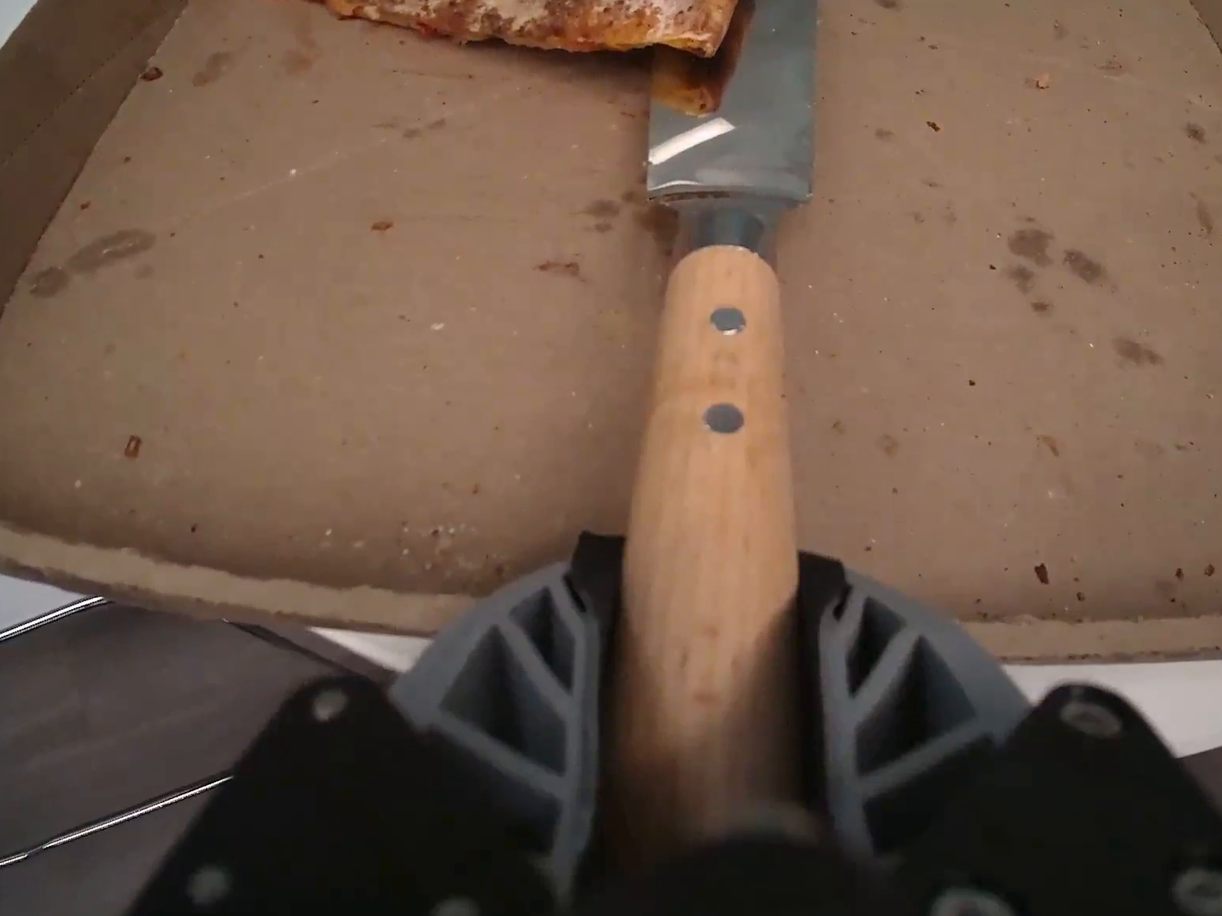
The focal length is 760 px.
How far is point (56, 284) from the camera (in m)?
0.18
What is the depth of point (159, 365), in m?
0.17
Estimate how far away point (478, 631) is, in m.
0.09
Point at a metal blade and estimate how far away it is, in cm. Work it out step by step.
Pixel: (735, 114)
Edge pixels: (653, 71), (815, 75)
Size in pixels = √((815 − 653)² + (75 − 71)²) = 162 px
Actual size ≈ 4.7 cm
Distance from the camera = focal length × actual size / size in pixels = 760 × 4.7 / 162 = 22.0 cm
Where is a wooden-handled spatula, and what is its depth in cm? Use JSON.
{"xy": [700, 698], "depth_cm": 9.0}
